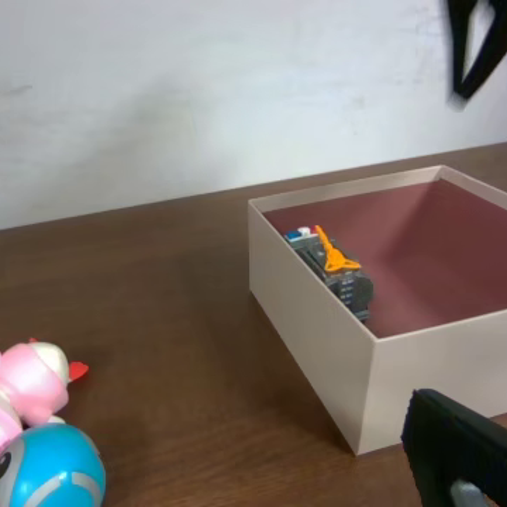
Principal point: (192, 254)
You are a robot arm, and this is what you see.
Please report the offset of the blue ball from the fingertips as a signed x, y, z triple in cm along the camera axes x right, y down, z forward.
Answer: (-6.9, 7.2, 12.5)
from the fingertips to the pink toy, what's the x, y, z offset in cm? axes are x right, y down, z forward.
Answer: (-10.7, 4.6, 20.8)
